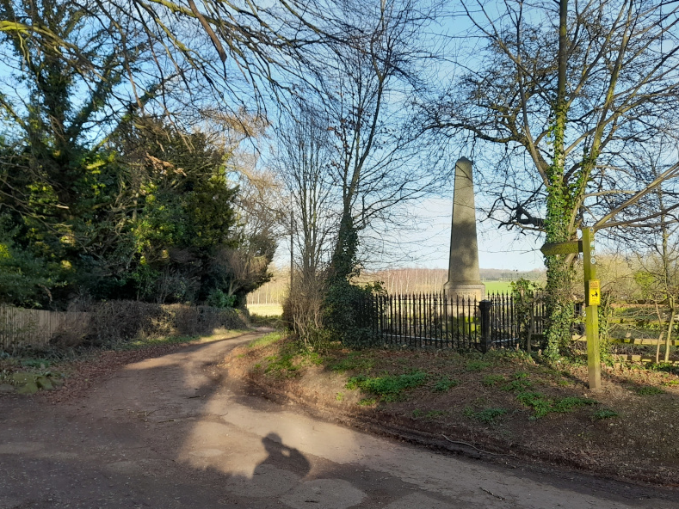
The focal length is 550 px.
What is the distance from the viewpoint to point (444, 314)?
14.6 meters

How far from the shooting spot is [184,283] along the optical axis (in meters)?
26.5

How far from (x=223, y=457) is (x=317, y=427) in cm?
213

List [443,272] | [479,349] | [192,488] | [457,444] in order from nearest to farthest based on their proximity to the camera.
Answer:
[192,488], [457,444], [479,349], [443,272]

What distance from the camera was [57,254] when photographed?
19383mm

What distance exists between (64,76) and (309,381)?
7473 mm

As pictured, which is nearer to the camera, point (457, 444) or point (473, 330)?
point (457, 444)

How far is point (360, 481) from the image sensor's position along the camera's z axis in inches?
240

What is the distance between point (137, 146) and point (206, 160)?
13191 mm

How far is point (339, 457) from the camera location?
23.1 feet

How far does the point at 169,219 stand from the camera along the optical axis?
23638 mm

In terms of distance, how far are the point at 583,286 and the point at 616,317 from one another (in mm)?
892

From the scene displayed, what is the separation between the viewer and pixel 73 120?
1902 centimetres

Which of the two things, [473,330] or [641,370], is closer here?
[641,370]

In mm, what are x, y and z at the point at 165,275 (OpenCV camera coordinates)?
(-8136, 988, 25610)

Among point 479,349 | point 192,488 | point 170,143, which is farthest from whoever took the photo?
point 479,349

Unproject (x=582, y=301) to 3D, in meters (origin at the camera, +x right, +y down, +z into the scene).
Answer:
(5.16, 1.00, 11.60)

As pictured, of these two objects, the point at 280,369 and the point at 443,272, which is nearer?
the point at 280,369

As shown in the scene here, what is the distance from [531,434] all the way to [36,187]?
17.3 meters

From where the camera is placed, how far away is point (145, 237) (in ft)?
75.2

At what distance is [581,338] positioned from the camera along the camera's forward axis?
1164 centimetres

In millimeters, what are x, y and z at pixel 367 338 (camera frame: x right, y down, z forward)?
(745, 2271, 14786)

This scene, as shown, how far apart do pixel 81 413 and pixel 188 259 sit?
18.4 metres
